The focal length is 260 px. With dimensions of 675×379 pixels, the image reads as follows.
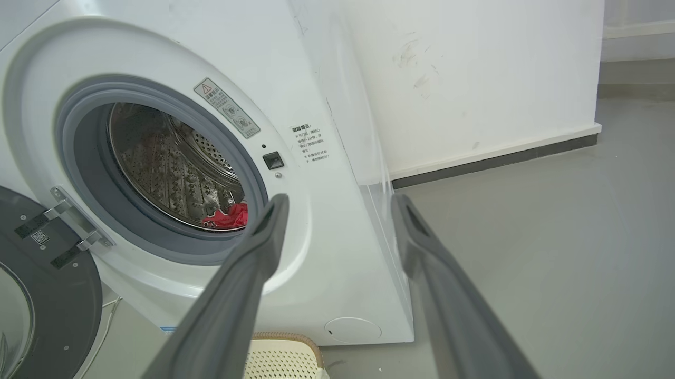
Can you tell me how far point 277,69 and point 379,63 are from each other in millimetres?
645

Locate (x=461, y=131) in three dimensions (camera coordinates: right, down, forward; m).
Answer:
(0.434, -0.187, 0.885)

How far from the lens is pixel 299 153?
311 millimetres

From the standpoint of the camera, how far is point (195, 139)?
0.80 metres

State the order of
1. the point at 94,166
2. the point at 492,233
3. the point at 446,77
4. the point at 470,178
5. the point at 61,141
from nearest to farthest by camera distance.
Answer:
the point at 61,141 → the point at 94,166 → the point at 492,233 → the point at 446,77 → the point at 470,178

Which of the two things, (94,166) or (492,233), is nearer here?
(94,166)

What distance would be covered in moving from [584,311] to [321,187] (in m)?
0.58

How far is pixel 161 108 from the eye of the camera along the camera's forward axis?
1.046 ft

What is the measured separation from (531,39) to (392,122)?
0.46 meters

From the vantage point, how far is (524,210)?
0.73m

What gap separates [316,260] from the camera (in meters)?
0.42

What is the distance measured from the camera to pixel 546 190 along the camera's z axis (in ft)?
2.49

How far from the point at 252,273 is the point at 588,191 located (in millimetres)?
966

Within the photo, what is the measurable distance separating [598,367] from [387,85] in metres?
0.83

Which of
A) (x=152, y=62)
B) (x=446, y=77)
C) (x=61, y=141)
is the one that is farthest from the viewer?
(x=446, y=77)

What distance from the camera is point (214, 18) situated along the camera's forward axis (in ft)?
0.79

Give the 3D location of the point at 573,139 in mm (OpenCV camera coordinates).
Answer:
(797, -156, 834)

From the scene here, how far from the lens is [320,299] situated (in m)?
0.48

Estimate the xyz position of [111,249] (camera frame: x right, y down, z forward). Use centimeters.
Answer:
(-45.7, 13.1, 51.1)

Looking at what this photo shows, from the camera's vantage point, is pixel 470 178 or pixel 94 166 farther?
pixel 470 178

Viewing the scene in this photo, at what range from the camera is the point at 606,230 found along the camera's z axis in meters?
0.59

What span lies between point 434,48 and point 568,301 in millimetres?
723

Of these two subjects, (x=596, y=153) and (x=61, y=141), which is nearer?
(x=61, y=141)
